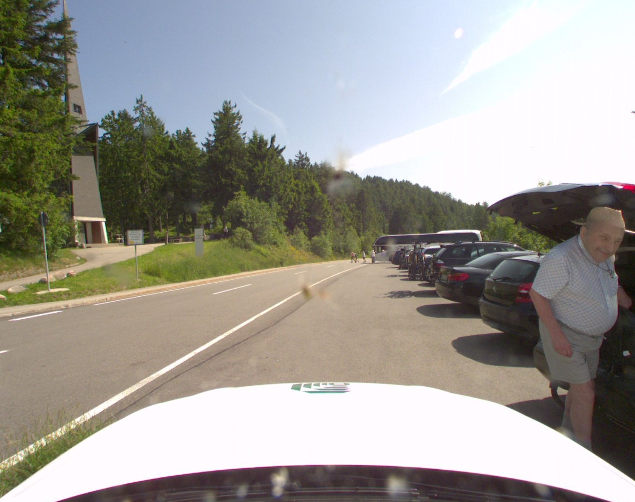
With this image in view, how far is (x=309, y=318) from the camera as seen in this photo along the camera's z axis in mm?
7818

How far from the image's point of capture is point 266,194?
52756 millimetres

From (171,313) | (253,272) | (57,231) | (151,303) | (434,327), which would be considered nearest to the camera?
(434,327)

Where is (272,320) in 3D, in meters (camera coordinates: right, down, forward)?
(-0.99, 1.48, 7.86)

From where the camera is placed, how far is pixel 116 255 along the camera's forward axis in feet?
96.4

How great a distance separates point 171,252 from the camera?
1193 inches

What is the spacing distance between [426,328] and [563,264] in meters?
4.54

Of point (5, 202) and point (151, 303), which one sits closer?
point (151, 303)

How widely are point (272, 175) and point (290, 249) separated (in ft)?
36.9

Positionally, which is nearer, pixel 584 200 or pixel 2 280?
pixel 584 200

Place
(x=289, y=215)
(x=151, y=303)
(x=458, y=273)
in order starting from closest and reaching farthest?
(x=458, y=273) < (x=151, y=303) < (x=289, y=215)

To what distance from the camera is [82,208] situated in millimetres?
37735

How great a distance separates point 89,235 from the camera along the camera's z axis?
39559 millimetres

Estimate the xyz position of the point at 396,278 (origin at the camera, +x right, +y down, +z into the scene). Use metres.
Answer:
(3.86, 1.31, 17.74)

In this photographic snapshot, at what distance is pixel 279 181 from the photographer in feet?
175

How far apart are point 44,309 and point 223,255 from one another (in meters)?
21.4

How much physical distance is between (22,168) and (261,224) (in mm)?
25094

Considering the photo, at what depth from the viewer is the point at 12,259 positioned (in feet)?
64.2

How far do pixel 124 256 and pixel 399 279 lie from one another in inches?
864

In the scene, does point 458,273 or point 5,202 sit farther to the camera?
point 5,202

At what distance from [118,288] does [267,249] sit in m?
27.7

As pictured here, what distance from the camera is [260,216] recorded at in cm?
4377

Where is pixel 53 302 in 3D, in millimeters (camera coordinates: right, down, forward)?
(-10153, 1947, 13776)
